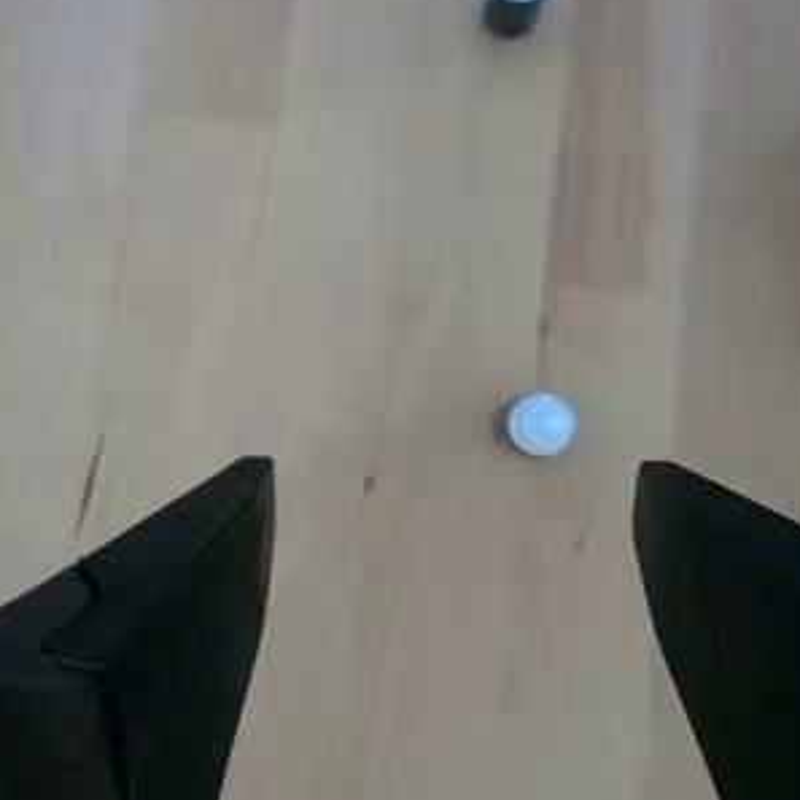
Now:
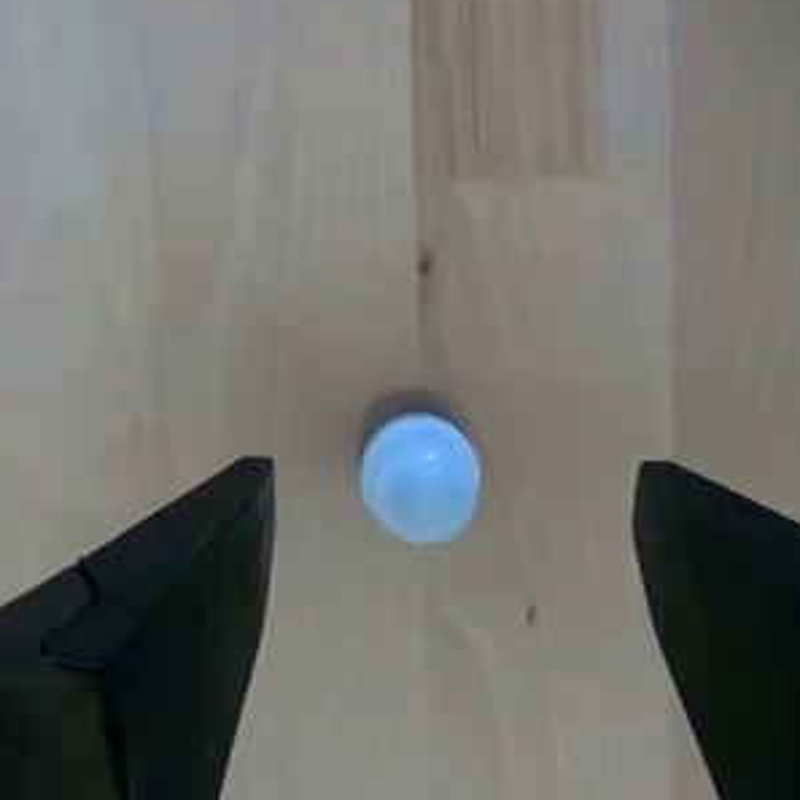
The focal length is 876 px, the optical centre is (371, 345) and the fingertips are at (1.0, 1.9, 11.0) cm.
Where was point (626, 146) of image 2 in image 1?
[663, 279]
